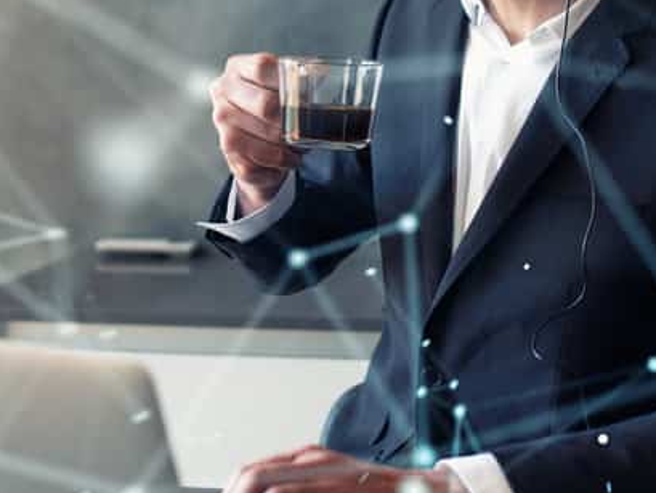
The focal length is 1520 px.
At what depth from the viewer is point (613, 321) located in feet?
5.37

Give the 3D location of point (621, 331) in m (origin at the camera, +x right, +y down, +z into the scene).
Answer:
(0.32, 0.09, 1.64)

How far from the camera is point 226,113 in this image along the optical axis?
5.02ft

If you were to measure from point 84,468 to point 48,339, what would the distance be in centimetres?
163

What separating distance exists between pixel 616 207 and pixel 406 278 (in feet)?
0.89

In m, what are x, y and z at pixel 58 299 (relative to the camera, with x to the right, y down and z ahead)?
(-0.44, 0.09, 2.55)

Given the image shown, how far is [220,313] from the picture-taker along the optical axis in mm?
2437

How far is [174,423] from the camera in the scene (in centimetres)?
251

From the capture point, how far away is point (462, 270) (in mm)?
1668

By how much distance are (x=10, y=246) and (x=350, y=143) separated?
5.81 ft

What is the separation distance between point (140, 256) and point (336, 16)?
1.97 feet

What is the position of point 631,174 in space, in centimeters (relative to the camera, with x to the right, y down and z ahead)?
(32, -8, 161)

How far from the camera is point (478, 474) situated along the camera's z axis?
1.26m

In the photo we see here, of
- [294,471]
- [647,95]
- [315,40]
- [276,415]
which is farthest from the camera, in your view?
[315,40]

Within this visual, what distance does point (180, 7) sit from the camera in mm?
3001

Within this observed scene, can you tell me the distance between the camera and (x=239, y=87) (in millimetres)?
1500

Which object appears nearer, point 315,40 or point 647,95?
point 647,95

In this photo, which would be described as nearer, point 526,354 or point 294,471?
point 294,471

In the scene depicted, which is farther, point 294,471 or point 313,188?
point 313,188

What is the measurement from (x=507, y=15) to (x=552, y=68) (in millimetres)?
112

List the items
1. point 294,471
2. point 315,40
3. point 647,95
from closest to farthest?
point 294,471
point 647,95
point 315,40

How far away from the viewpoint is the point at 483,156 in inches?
69.7

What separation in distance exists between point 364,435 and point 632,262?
37 cm
